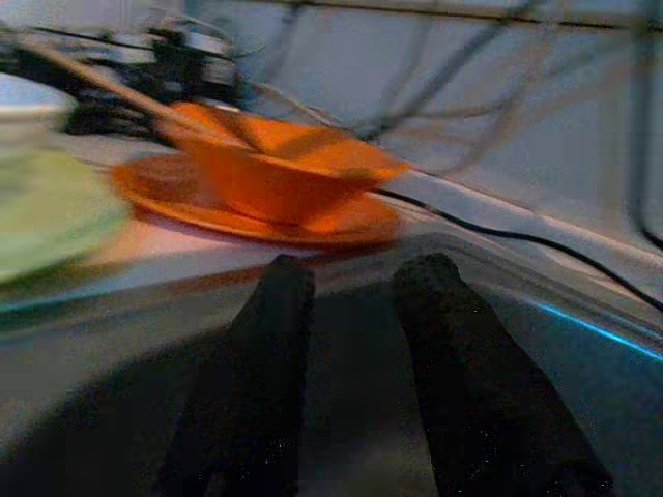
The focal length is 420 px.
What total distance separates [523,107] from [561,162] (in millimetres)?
61

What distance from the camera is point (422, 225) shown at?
41.0 centimetres

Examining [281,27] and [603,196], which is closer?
[603,196]

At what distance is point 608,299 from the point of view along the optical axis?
322 mm

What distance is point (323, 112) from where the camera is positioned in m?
0.55

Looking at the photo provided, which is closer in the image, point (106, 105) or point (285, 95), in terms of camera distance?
point (106, 105)

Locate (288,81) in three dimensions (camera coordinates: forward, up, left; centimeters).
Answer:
(60.3, 23.4, 6.3)

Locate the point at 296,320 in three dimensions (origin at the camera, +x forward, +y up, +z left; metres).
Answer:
(0.079, -0.015, 0.007)

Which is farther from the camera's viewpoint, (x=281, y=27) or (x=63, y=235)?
(x=281, y=27)

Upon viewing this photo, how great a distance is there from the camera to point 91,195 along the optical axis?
0.24 m

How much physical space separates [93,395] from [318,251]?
0.17 metres

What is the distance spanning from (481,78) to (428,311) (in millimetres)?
379

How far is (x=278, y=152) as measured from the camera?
15.84 inches

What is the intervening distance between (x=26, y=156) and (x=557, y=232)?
40.1 centimetres

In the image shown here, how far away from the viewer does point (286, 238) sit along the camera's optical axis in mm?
284

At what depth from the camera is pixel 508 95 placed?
0.39 meters

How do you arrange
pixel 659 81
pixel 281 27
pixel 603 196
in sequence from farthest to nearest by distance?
pixel 281 27, pixel 603 196, pixel 659 81

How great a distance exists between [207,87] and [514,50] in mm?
434

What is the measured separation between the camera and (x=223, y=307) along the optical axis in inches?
8.19

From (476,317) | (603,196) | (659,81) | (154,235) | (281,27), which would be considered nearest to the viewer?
(476,317)

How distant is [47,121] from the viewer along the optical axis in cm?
18.2

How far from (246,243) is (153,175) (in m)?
0.11

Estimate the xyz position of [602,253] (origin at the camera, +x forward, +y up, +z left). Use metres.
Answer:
(0.357, -0.009, -0.232)
